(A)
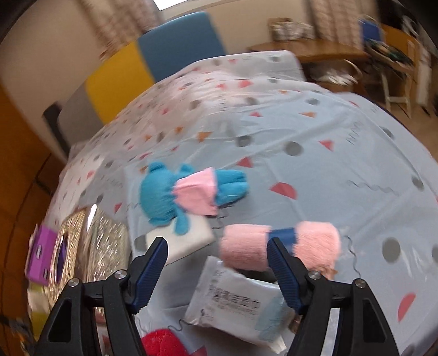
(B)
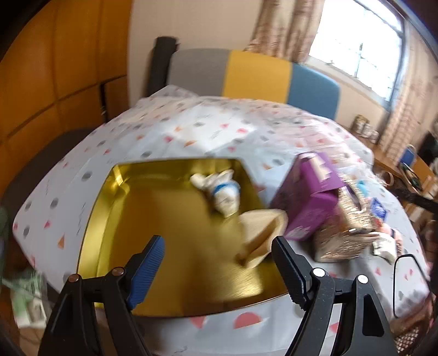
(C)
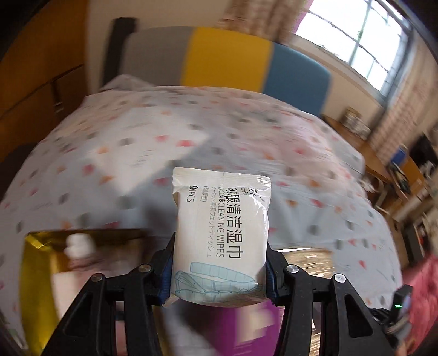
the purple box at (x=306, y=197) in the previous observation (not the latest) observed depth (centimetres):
21.7
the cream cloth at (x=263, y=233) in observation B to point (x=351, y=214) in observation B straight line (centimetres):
16.8
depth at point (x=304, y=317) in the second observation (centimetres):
4.7
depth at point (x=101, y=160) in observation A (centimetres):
52.3
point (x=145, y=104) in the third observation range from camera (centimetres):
44.6
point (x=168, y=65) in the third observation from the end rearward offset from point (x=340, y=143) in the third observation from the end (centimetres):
45.4
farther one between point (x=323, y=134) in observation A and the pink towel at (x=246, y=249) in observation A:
point (x=323, y=134) in observation A
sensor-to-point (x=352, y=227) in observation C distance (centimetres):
38.0
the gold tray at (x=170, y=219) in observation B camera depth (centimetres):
28.7
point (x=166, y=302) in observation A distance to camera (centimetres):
17.5
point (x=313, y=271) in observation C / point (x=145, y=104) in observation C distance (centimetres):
58.4
